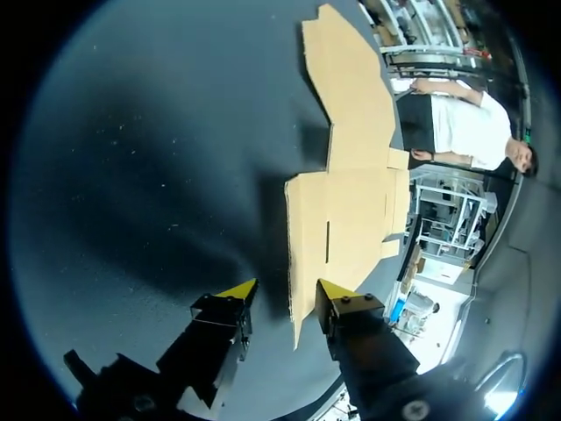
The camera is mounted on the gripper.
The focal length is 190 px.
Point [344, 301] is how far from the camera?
0.081 metres.

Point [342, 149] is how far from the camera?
0.167 metres.

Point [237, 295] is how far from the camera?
0.090 metres.

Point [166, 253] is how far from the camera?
0.075 metres.

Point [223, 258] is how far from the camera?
0.099 metres.

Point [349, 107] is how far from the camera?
0.166 metres.

